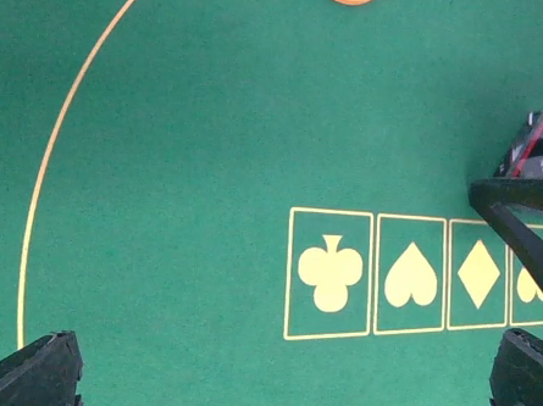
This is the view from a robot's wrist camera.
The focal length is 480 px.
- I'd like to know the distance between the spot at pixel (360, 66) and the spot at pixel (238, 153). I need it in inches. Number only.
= 3.0
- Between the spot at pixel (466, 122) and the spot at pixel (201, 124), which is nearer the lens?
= spot at pixel (201, 124)
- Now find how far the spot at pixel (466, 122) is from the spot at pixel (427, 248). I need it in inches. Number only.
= 2.8
